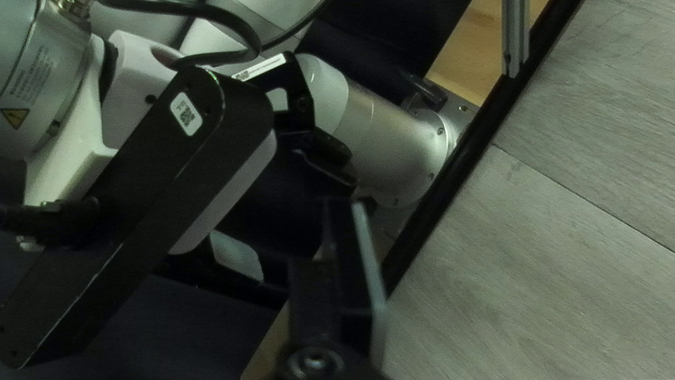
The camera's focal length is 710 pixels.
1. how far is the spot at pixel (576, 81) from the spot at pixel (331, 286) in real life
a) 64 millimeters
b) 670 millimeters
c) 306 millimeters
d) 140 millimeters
b
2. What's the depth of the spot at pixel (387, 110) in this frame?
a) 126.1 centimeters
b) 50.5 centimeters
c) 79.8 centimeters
c
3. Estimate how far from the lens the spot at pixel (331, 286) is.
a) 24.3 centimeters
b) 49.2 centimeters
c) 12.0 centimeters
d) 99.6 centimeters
c
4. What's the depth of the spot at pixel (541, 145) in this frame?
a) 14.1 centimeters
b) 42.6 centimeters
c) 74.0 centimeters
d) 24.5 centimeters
c
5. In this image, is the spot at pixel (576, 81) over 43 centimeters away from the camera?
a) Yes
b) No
a
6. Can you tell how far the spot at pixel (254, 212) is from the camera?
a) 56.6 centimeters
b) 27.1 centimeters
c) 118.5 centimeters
c
